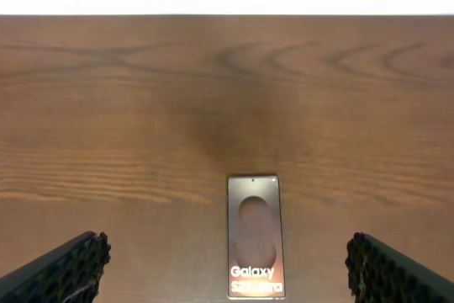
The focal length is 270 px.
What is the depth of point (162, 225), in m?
0.394
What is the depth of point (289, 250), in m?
0.382
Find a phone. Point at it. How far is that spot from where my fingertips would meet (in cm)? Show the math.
Where the fingertips would meet: at (224, 248), depth ~ 9.5 cm
Phone: at (256, 273), depth ~ 36.9 cm
Ahead = object depth - fingertip depth = 36.9 - 9.5 = 27.4 cm
Right of the fingertips ~ 4.0 cm
Down from the fingertips ~ 13.2 cm
Distance = sqrt(ahead**2 + right**2 + down**2) = sqrt(27.4**2 + 4.0**2 + 13.2**2) = 30.7 cm
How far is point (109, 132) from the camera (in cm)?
43.8
